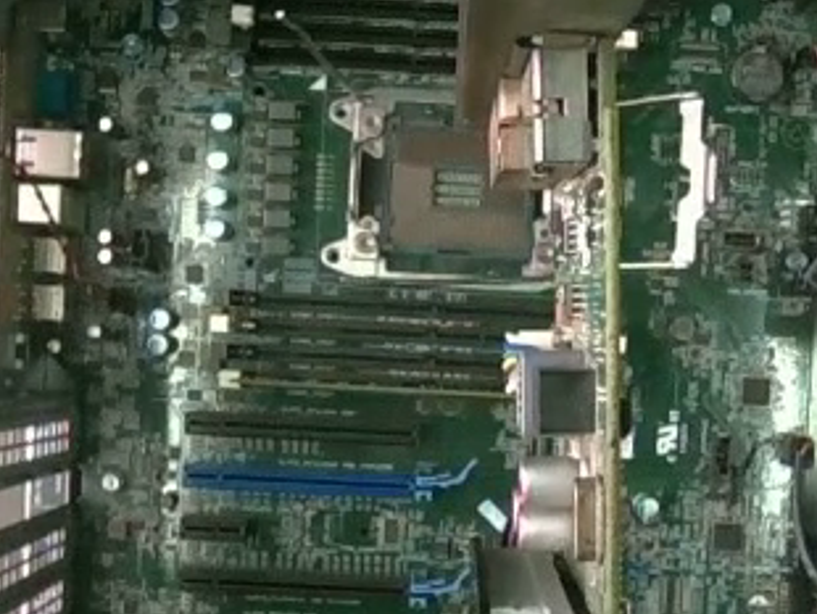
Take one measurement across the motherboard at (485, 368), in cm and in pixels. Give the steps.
Actual size ≈ 29.3 cm
Opposite edges: (60, 356), (806, 378)
Apparent size = √((806 − 60)² + (378 − 356)²) = 746 px
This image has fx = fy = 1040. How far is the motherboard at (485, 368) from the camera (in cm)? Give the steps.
Distance from the camera = focal length × actual size / apparent size = 1040 × 29.3 / 746 = 40.8 cm
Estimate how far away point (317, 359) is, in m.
0.404
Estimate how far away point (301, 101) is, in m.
0.402
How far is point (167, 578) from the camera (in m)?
0.408
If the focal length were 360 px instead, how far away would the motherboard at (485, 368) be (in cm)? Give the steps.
Distance from the camera = focal length × actual size / apparent size = 360 × 29.3 / 746 = 14.1 cm
